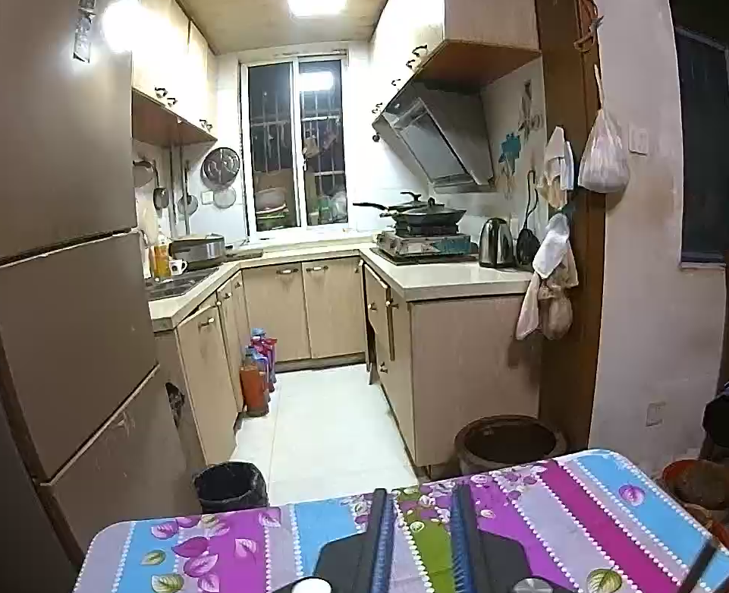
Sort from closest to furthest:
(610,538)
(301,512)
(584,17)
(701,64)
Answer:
(610,538) → (301,512) → (584,17) → (701,64)

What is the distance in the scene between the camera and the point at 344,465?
6.459 feet

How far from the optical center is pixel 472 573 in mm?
76

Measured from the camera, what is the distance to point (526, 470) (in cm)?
59.6

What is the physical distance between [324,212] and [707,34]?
2.799m

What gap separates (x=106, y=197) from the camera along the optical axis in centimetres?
90.4

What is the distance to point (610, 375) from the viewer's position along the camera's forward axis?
141.0 centimetres

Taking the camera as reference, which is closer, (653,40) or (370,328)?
(653,40)

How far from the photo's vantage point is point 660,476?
4.868 feet

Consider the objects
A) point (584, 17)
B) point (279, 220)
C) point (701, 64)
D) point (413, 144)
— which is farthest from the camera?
point (279, 220)

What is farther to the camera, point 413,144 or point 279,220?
point 279,220

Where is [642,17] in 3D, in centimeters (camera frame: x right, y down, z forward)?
(88.4, -101.7, 118.7)

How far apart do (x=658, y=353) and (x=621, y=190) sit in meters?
0.613

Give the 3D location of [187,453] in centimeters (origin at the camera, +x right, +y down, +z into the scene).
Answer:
(-68.3, 56.4, 161.1)

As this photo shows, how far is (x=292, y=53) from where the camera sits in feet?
10.325

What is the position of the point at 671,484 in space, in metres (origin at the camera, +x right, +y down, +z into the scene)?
(1.127, 0.654, 1.344)

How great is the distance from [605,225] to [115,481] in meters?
1.467

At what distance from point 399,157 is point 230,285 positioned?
4.924 ft

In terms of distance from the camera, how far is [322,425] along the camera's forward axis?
2.354 meters

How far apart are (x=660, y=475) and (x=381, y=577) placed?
6.386ft

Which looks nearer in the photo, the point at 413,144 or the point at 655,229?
the point at 655,229

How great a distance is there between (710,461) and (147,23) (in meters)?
2.935

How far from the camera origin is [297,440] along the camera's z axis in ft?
7.279
